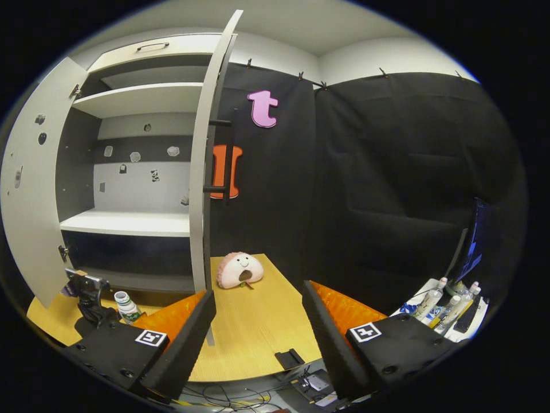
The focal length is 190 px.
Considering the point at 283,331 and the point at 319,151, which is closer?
the point at 283,331

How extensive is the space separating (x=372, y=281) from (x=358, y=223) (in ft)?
1.27

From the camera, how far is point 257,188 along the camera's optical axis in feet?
3.51

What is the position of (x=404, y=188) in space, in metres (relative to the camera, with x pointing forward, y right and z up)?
(0.724, 0.631, 0.102)

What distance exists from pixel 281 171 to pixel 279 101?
21.14 inches

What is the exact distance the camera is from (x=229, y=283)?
76.0 cm

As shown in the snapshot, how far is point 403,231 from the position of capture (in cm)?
73.2

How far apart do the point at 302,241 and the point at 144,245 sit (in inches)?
40.08

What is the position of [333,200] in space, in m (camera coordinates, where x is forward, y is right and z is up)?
(1.095, 0.362, 0.043)

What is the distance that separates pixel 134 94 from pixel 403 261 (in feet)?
4.38

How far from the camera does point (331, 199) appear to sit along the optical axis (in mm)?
1106

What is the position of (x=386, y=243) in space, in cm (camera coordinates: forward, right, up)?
(80.5, 58.3, -20.8)

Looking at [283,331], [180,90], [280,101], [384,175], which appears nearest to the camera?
[180,90]

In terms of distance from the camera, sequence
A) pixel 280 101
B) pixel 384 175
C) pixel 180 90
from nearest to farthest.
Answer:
pixel 180 90 < pixel 384 175 < pixel 280 101

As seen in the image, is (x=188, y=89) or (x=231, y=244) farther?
(x=231, y=244)

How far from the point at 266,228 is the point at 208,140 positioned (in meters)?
0.82

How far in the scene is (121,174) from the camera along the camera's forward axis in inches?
21.88

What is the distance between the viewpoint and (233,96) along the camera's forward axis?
0.88m

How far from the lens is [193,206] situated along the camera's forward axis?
0.21 m

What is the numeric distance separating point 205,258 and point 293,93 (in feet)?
4.05

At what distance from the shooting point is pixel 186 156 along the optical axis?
67.6 centimetres

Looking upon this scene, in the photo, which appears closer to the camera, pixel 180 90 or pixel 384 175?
pixel 180 90

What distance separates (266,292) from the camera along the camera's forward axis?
79.8 cm
